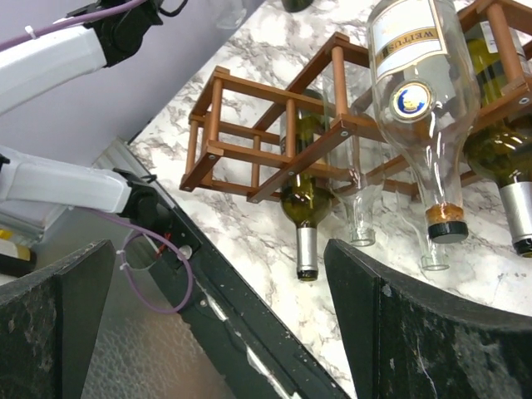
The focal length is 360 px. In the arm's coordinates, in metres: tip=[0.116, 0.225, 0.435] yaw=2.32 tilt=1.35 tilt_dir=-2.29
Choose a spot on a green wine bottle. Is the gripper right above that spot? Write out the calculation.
Green wine bottle: pixel (305, 195)
Going straight down, the gripper lands at: (355, 338)
Offset right in the image ≈ -0.029 m
Offset up in the image ≈ 0.180 m
Image right, in the arm's axes = (cos(yaw), sin(yaw)) = (cos(2.32), sin(2.32)) = (-0.681, 0.732)
Image up, in the arm's axes = (-sin(yaw), cos(yaw)) = (-0.732, -0.681)
Move = offset right × image right + offset up × image up = -0.029 × (-0.681, 0.732) + 0.180 × (-0.732, -0.681) = (-0.112, -0.144) m
Goal = tip + move = (0.116, 0.225) + (-0.112, -0.144) = (0.004, 0.081) m
Distance to move = √((-0.112)² + (-0.144)²) = 0.182 m
Lined up (within 0.02 m)? 0.182 ≥ 0.02, so no
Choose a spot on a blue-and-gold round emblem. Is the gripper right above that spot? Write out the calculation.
Blue-and-gold round emblem: pixel (411, 97)
Going straight down, the gripper lands at: (355, 338)
Offset right in the image ≈ 0.105 m
Offset up in the image ≈ 0.169 m
Image right, in the arm's axes = (cos(yaw), sin(yaw)) = (cos(2.32), sin(2.32)) = (-0.681, 0.732)
Image up, in the arm's axes = (-sin(yaw), cos(yaw)) = (-0.732, -0.681)
Move = offset right × image right + offset up × image up = 0.105 × (-0.681, 0.732) + 0.169 × (-0.732, -0.681) = (-0.195, -0.038) m
Goal = tip + move = (0.116, 0.225) + (-0.195, -0.038) = (-0.079, 0.187) m
Distance to move = √((-0.195)² + (-0.038)²) = 0.199 m
Lined up (within 0.02 m)? 0.199 ≥ 0.02, so no
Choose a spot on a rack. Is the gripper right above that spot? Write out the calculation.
Rack: pixel (528, 91)
Going straight down, the gripper lands at: (355, 338)
Offset right in the image ≈ 0.197 m
Offset up in the image ≈ 0.168 m
Image right, in the arm's axes = (cos(yaw), sin(yaw)) = (cos(2.32), sin(2.32)) = (-0.681, 0.732)
Image up, in the arm's axes = (-sin(yaw), cos(yaw)) = (-0.732, -0.681)
Move = offset right × image right + offset up × image up = 0.197 × (-0.681, 0.732) + 0.168 × (-0.732, -0.681) = (-0.257, 0.030) m
Goal = tip + move = (0.116, 0.225) + (-0.257, 0.030) = (-0.141, 0.255) m
Distance to move = √((-0.257)² + 0.030²) = 0.259 m
Lined up (within 0.02 m)? 0.259 ≥ 0.02, so no
